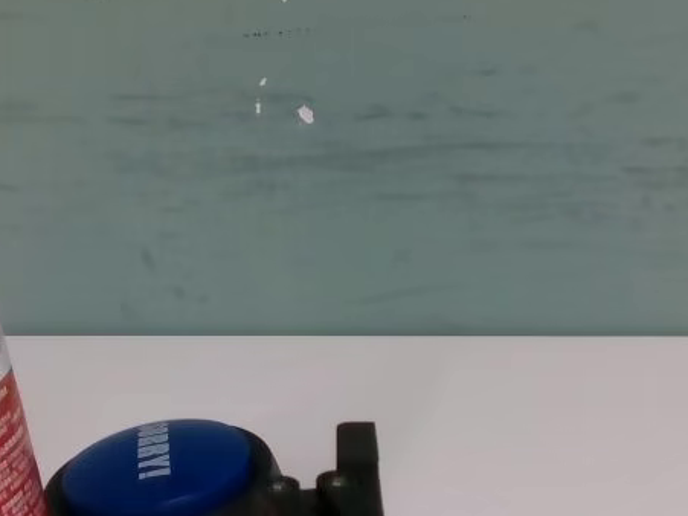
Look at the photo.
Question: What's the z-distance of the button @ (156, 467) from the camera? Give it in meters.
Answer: 0.30m.

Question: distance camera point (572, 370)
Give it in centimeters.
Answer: 44cm.

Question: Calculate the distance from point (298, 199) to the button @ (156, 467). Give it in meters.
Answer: 0.23m.

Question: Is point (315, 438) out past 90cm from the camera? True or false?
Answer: False.

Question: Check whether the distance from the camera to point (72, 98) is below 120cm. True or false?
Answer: True.

